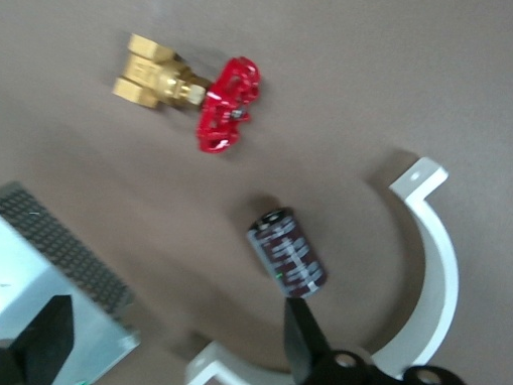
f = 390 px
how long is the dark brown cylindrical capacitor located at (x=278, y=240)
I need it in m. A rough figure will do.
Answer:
0.05 m.
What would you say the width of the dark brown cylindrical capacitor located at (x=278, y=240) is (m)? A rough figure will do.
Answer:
0.03 m.
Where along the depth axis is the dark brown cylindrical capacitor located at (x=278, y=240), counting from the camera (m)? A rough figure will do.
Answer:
0.22 m.
